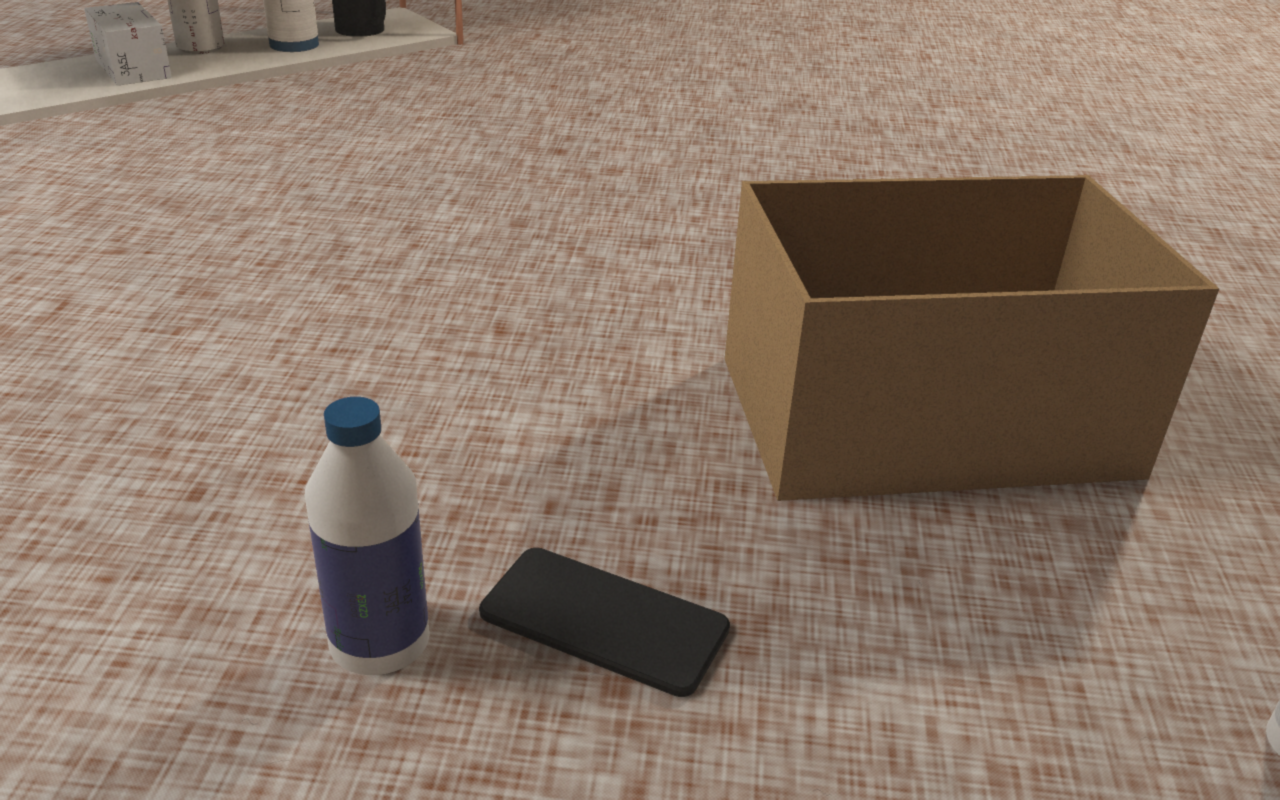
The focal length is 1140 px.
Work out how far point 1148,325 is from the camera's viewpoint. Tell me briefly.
Point 1148,325 is at a depth of 81cm.
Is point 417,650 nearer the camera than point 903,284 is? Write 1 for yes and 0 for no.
1
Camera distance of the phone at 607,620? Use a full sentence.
The range from the camera to the phone at 607,620 is 73cm.
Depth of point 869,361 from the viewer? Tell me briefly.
Looking through the camera, point 869,361 is about 79cm away.
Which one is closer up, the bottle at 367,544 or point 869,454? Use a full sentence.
In this photo, of the bottle at 367,544 and point 869,454, the one closer to the camera is the bottle at 367,544.
